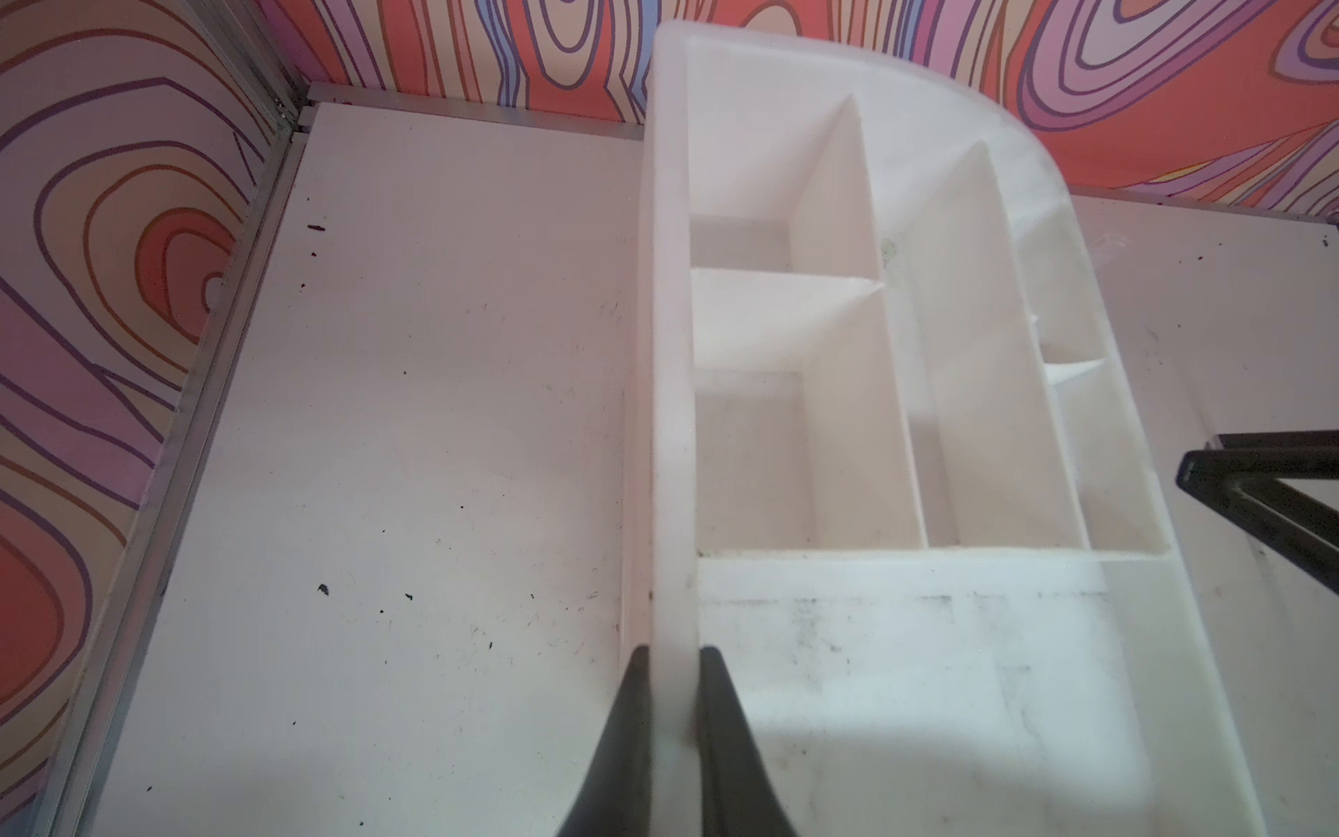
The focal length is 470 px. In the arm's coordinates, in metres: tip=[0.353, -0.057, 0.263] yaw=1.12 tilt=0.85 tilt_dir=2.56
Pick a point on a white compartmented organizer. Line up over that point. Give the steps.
White compartmented organizer: pixel (905, 653)
Spot straight below the gripper: (673, 675)
Error right in the picture ≈ 0.076 m
Error up in the picture ≈ -0.001 m
Picture right, in the arm's axes = (cos(yaw), sin(yaw)) = (cos(1.12), sin(1.12)) = (0.436, 0.900)
Picture up, in the arm's axes = (-sin(yaw), cos(yaw)) = (-0.900, 0.436)
Move = error right × picture right + error up × picture up = 0.076 × (0.436, 0.900) + (-0.001) × (-0.900, 0.436) = (0.034, 0.068) m
Target = tip + move = (0.353, -0.057) + (0.034, 0.068) = (0.387, 0.011) m
Distance to move = √(0.034² + 0.068²) = 0.076 m
Already lined up (within 0.02 m)? 0.076 ≥ 0.02, so no
